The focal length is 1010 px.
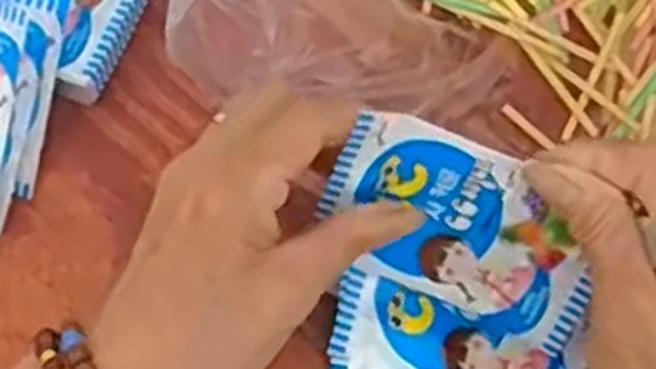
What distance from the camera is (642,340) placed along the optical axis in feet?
1.046

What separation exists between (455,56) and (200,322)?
176mm

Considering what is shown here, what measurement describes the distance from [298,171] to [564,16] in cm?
17.9

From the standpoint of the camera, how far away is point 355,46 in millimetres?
417

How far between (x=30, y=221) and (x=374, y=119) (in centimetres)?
16.3

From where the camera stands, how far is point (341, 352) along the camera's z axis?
38.6 cm

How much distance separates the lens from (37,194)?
426 mm

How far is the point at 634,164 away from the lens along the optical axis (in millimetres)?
330

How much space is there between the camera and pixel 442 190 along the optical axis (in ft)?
1.215

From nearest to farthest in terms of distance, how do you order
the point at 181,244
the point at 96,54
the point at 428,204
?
the point at 181,244, the point at 428,204, the point at 96,54

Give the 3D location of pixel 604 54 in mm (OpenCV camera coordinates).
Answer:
(121, -57, 449)

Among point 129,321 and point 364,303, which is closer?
point 129,321

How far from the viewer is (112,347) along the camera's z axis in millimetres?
333

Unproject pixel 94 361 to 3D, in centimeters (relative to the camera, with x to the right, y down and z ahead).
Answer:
(-7.7, 5.8, 33.2)

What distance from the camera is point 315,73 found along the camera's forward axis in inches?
16.44

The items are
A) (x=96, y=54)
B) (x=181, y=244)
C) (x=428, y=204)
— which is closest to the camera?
(x=181, y=244)

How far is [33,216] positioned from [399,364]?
0.543 ft

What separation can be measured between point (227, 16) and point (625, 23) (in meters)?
0.192

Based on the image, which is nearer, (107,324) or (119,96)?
(107,324)

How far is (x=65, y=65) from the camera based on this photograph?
41.6 cm

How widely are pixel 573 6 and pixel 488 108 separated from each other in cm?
6.2

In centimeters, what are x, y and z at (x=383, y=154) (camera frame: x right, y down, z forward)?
(2.0, -1.1, 36.6)

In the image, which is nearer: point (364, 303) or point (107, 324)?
point (107, 324)
